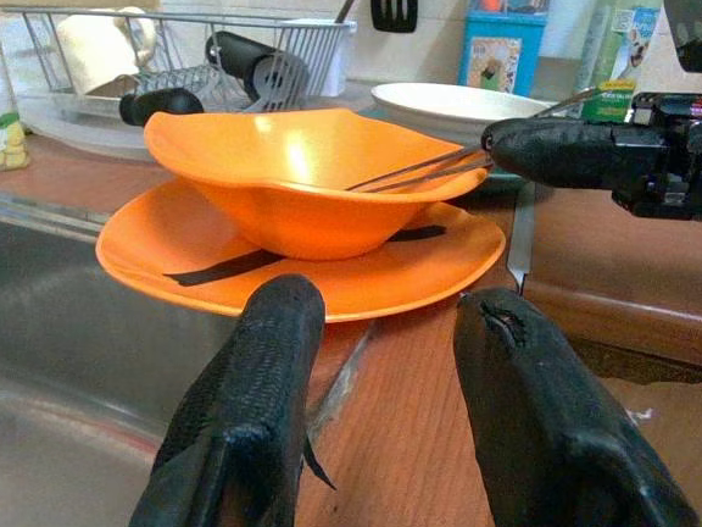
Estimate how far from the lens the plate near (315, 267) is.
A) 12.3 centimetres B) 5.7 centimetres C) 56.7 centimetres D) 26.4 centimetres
D)
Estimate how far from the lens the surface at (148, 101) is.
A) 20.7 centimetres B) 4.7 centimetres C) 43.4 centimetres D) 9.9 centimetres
C)
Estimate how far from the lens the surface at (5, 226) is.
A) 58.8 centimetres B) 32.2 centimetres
B)
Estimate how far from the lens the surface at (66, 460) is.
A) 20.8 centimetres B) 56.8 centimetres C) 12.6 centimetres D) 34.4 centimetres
D)
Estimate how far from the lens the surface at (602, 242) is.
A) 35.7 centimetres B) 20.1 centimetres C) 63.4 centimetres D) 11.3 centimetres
A)
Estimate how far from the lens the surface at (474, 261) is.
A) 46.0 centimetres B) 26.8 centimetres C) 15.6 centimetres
B)
